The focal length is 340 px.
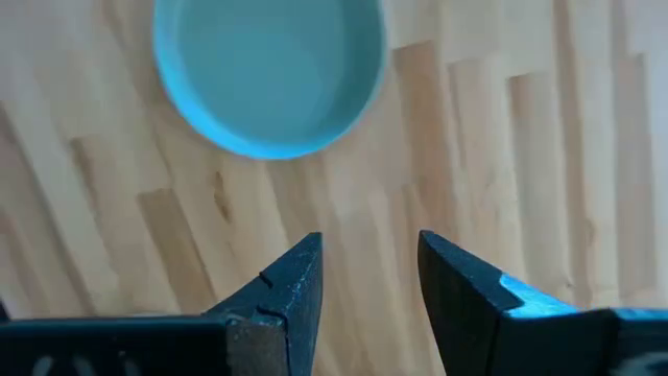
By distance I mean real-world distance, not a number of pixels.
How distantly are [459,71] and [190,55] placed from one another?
0.23m

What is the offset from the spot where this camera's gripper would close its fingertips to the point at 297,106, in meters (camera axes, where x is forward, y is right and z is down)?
(0.190, -0.048, -0.092)

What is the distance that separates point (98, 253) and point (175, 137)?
0.495 feet

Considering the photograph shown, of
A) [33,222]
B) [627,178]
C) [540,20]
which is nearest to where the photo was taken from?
[540,20]

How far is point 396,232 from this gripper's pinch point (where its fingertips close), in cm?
22.2

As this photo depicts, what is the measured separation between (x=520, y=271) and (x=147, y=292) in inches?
14.96

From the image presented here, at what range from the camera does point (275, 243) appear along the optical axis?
33.3cm

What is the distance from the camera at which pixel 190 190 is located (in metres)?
0.32

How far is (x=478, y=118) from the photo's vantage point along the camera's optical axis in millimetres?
298

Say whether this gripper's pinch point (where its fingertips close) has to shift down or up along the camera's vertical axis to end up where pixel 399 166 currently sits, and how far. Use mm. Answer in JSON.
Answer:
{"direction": "up", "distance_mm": 39}

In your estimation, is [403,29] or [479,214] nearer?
[403,29]

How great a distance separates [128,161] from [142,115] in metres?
0.05

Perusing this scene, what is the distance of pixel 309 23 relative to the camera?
0.928 feet

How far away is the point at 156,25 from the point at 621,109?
1.307 ft

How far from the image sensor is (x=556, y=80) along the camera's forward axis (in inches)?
11.36

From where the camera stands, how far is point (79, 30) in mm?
291

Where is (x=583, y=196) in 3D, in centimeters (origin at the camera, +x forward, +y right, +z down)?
(31.2, 22.7, 0.7)

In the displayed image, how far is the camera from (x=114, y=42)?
0.959 ft

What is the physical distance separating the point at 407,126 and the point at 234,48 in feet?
0.54

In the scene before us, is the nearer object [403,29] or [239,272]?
[403,29]

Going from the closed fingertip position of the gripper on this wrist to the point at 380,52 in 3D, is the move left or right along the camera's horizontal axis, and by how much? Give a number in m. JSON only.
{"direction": "right", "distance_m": 0.022}

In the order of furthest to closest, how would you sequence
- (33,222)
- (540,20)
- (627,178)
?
1. (33,222)
2. (627,178)
3. (540,20)

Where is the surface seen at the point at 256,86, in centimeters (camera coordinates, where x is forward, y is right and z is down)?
(29.6, -7.3, -9.0)

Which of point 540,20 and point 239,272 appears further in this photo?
point 239,272

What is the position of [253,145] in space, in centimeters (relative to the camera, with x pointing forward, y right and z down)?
(30.3, -7.8, -3.9)

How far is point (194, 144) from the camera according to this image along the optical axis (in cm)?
31.2

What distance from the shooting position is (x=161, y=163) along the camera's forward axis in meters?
0.32
